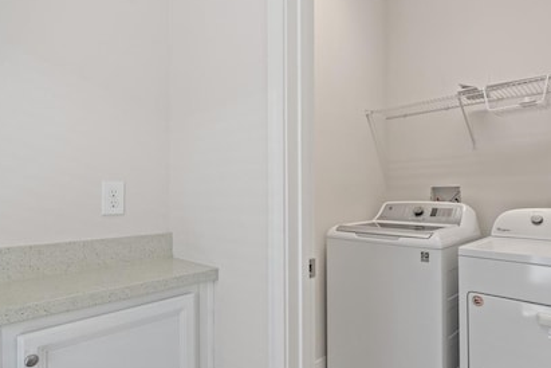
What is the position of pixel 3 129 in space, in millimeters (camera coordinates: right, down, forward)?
(-817, -160, 1072)

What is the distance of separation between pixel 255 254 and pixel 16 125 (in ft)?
2.74

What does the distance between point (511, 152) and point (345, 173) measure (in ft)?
3.19

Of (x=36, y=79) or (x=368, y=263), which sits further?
(x=368, y=263)

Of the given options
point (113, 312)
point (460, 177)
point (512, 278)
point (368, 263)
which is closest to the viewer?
point (113, 312)

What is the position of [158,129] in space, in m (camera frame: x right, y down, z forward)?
(-0.46, -0.21, 1.40)

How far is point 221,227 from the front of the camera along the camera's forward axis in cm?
115

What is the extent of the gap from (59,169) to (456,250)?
171 centimetres

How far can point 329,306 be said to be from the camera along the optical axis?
2.00 m

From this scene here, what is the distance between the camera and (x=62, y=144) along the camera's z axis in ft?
3.88

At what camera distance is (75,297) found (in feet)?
2.91

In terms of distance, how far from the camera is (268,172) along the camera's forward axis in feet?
3.20

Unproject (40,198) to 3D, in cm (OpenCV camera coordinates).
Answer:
(-75, 5, 113)

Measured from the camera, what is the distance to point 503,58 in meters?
2.12

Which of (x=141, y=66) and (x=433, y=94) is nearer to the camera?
(x=141, y=66)

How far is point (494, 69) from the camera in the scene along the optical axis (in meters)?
2.16

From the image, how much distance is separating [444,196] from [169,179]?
178cm

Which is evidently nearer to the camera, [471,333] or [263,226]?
[263,226]

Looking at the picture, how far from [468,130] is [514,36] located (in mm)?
578

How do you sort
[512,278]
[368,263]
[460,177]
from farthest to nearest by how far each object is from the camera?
[460,177] > [368,263] > [512,278]

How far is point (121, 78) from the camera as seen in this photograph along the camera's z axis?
1319mm

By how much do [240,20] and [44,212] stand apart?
0.87m

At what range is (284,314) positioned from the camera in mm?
927
